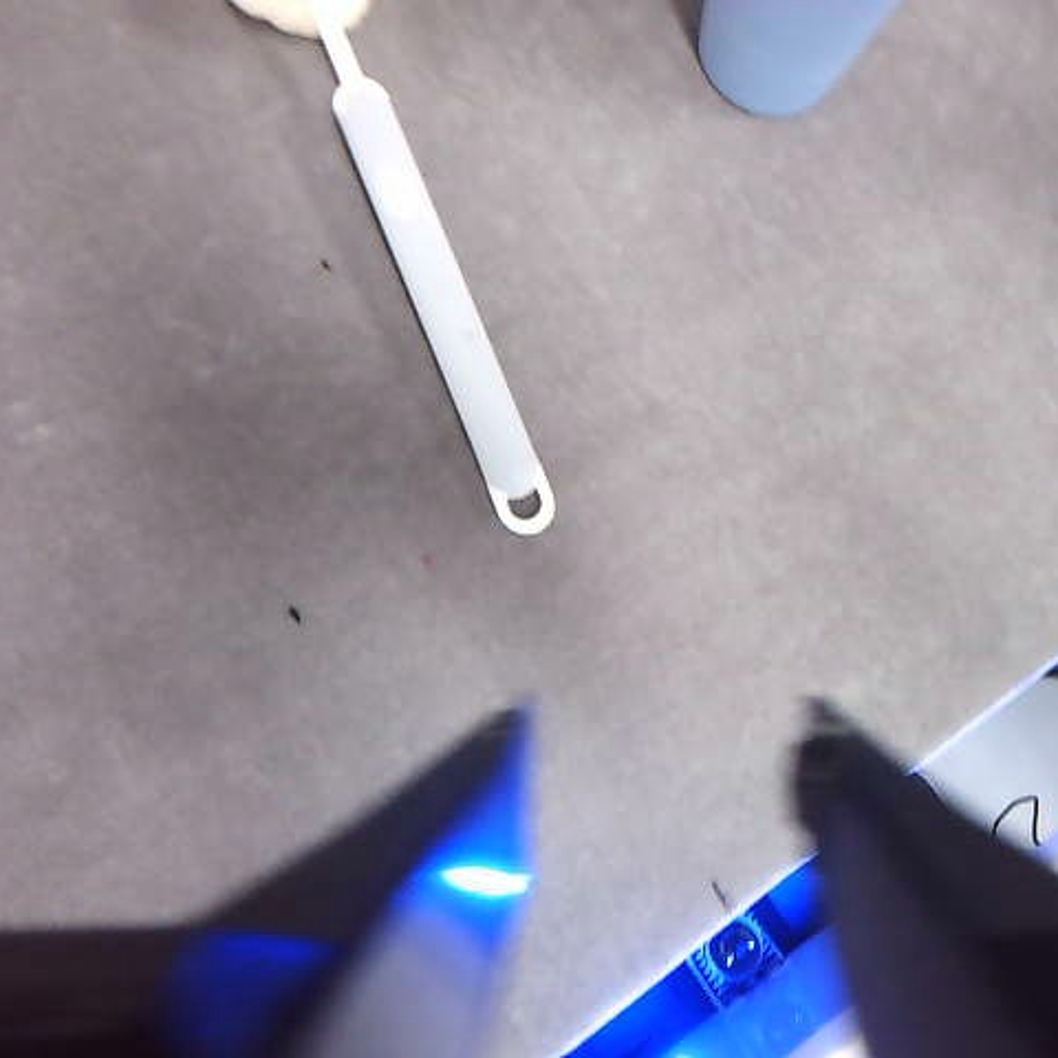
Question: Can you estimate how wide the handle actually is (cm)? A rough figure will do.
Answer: 2

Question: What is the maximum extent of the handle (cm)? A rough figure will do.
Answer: 17

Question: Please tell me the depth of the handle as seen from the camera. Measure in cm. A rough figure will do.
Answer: 34

